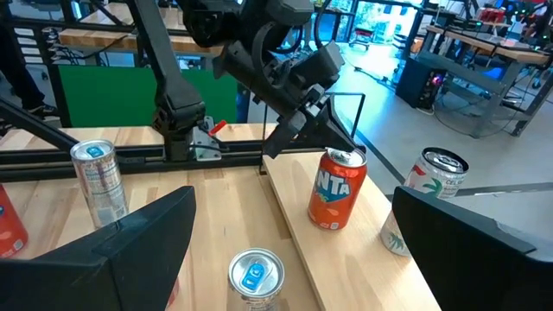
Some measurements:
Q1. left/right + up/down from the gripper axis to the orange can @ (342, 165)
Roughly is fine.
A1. Move 8 centimeters to the right and 9 centimeters down.

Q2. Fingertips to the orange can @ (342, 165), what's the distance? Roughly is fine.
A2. It's 27 centimeters.

